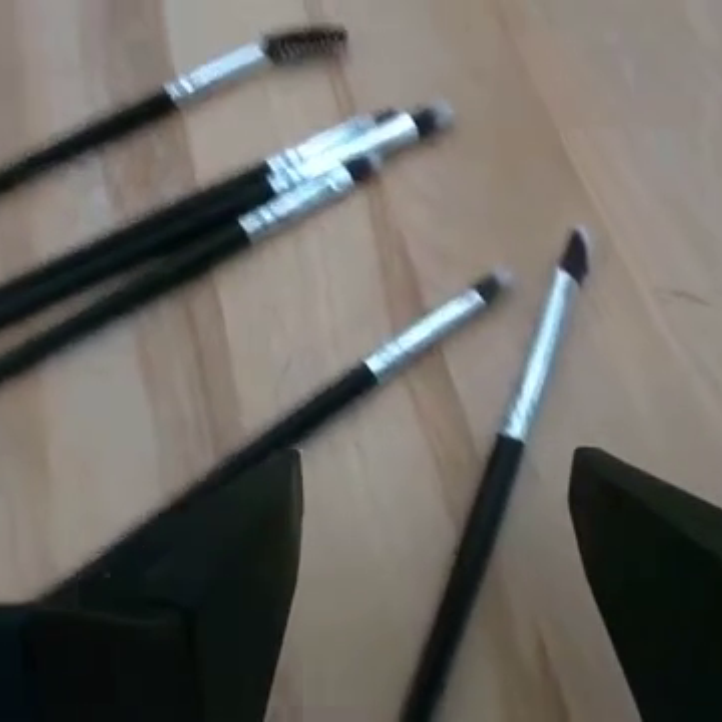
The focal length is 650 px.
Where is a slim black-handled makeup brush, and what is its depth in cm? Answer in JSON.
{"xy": [301, 43], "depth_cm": 18.6}
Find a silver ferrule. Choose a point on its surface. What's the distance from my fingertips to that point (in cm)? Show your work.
Where the fingertips would meet: at (432, 474), depth ≈ 10.9 cm
Silver ferrule: at (243, 61), depth ≈ 18.7 cm
Forward = object depth - fingertip depth = 18.7 - 10.9 = 7.8 cm
Right of the fingertips ≈ -4.7 cm
Down from the fingertips ≈ -10.6 cm
Total distance = √(forward² + right² + down²) = √(7.8² + (-4.7)² + (-10.6)²) = 14.0 cm
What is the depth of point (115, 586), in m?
0.061
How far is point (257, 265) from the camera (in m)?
0.160
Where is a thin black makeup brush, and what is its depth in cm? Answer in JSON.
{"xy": [319, 191], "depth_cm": 16.5}
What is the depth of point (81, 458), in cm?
14.6
